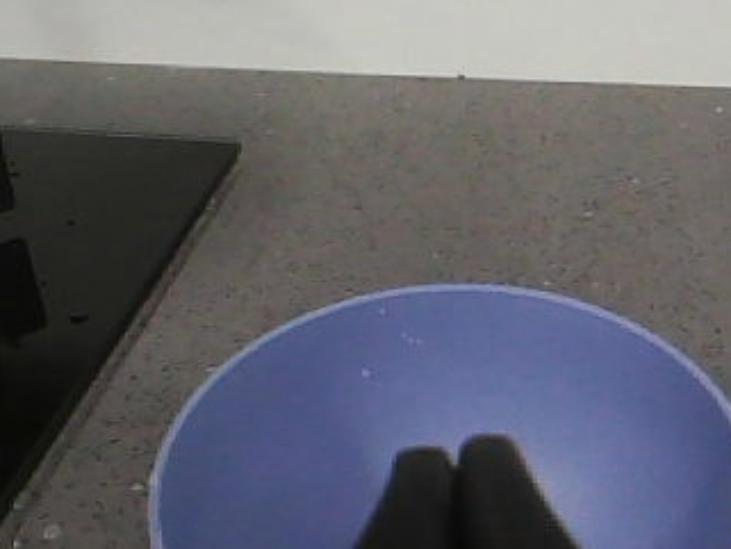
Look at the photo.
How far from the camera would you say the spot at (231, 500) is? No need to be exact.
0.30 m
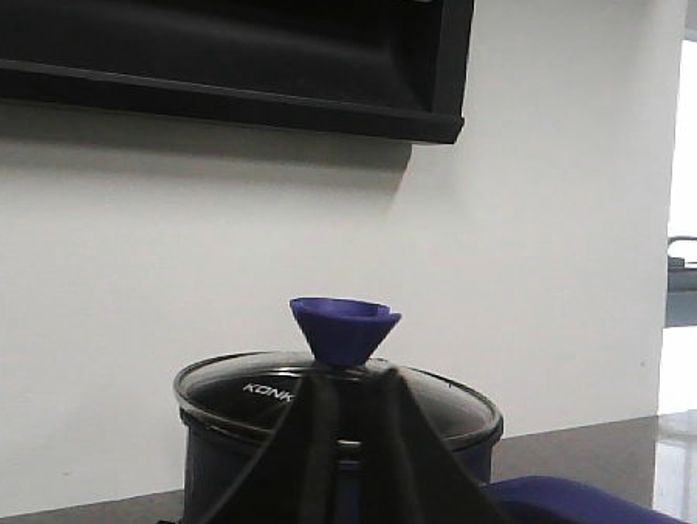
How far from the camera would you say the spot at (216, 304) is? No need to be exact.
0.63 m
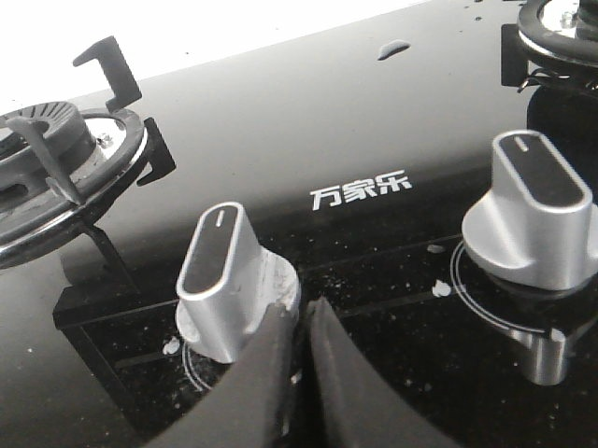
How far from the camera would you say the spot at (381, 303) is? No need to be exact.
0.16 m
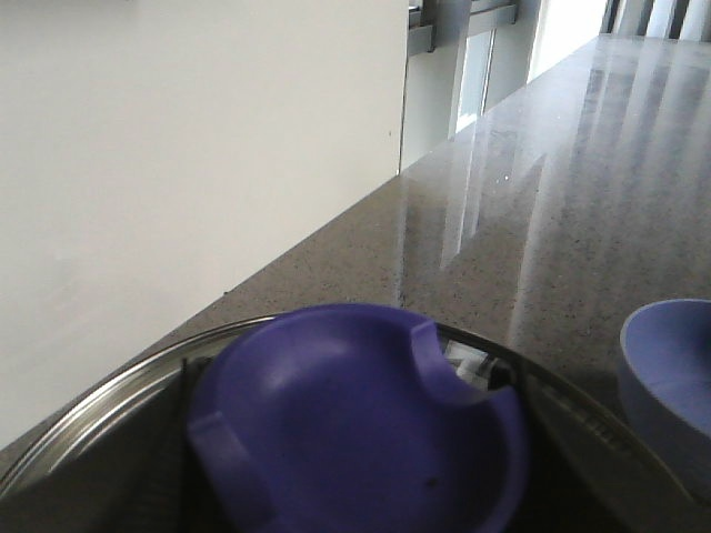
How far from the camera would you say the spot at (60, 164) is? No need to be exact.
0.31 m
